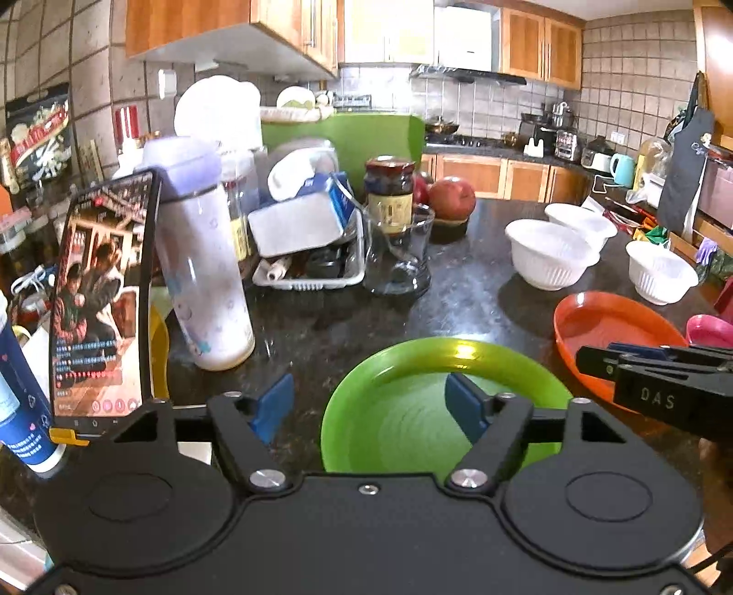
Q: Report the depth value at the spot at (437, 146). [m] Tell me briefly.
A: I'd estimate 2.42 m.
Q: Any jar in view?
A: Yes.
